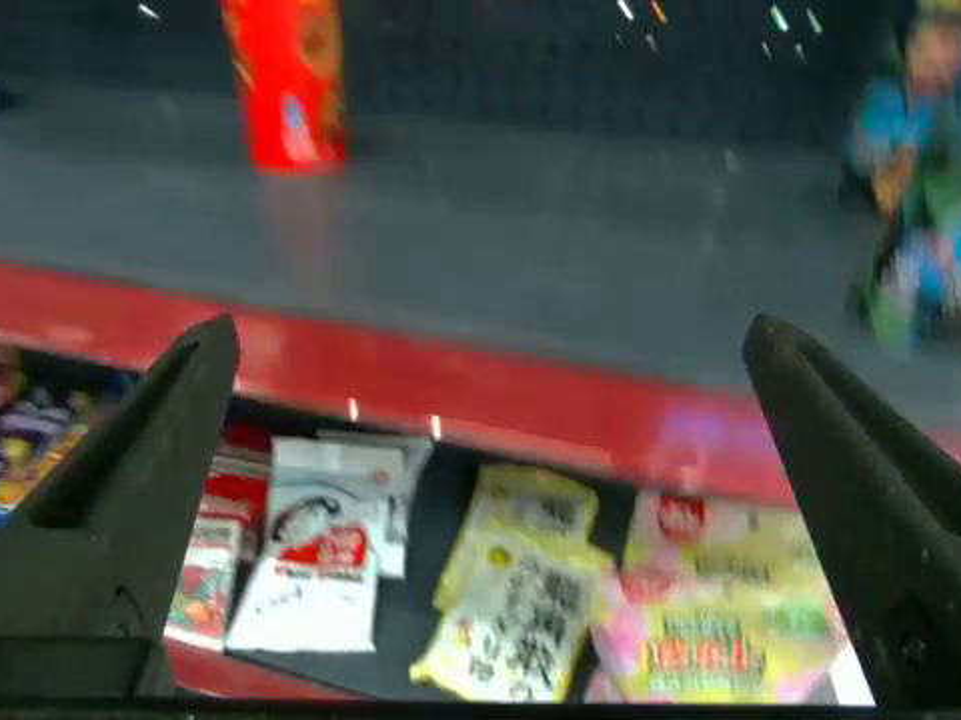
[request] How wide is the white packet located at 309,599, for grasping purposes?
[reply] 118 millimetres
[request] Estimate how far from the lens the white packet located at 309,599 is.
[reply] 610 millimetres
